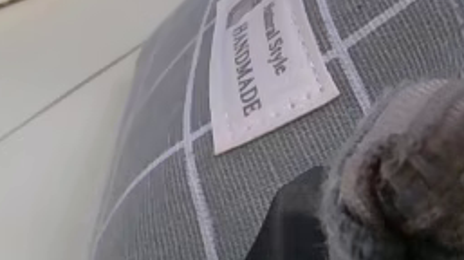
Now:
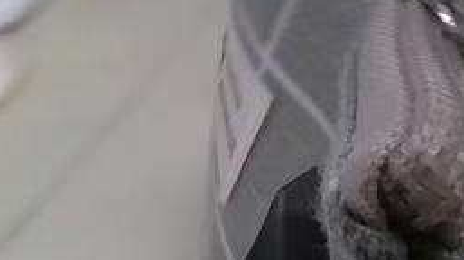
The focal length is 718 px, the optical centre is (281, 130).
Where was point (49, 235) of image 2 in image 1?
[117, 95]
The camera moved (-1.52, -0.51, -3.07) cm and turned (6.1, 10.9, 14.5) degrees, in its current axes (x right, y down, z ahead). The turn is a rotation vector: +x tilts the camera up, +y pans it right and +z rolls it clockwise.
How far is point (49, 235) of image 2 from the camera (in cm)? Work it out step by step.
In image 1: (117, 95)
Lens distortion: small
Corrected for the turn = (117, 95) rotated by (-6.1, -10.9, -14.5) degrees = (-29, 234)
Disparity in x = -29 - 49 = -78 px
Pixels from centre = -29 - 281 = -310 px
Depth = (focal length · move right - pixels from centre · move ahead) / disparity = (718 · (-1.52) - (-310) · (-3.07)) / (-78) = (-1091.36 - 951.7) / (-78) = -2043.06 / (-78) = 26.2 cm
